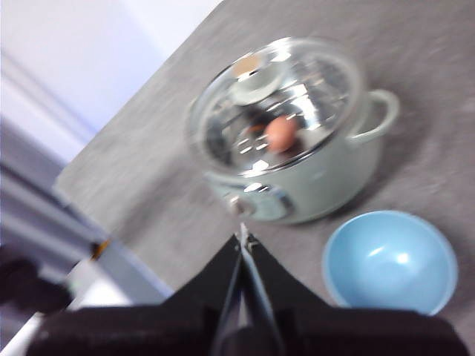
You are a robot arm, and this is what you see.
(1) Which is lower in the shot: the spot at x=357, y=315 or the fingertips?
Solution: The spot at x=357, y=315
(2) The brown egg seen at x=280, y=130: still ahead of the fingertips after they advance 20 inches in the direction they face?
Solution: No
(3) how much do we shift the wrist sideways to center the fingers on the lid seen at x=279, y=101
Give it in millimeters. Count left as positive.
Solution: -56
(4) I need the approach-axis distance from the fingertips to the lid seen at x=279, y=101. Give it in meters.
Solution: 0.401
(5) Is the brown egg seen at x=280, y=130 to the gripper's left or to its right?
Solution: right
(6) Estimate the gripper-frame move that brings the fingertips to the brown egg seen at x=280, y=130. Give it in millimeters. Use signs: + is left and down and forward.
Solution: [-52, 34, 337]
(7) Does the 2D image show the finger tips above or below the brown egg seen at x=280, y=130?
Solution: Below
